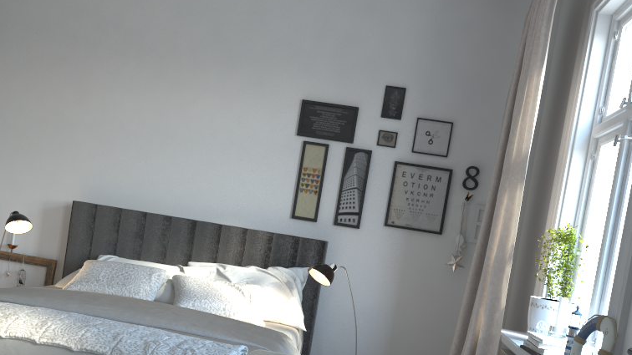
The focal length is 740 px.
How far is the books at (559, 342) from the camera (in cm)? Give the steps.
Edge pixels: (524, 339), (602, 340)
Physical size ≈ 31.7 cm
Size in the image = √((602 - 524)² + (340 - 339)²) = 78 px
Distance = focal length × physical size / size in the image = 740 × 31.7 / 78 = 300.7 cm
